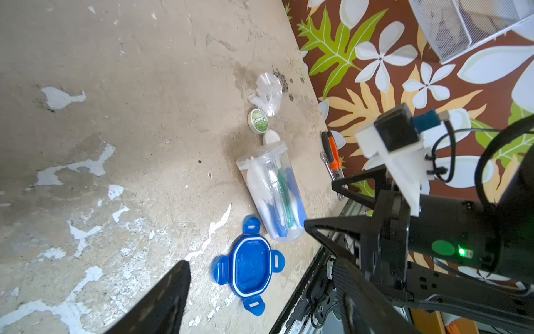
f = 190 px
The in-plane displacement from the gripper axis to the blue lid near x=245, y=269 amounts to 3.0 centimetres to the left and 17.3 centimetres down.
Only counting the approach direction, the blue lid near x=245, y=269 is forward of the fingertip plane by 12.5 centimetres.
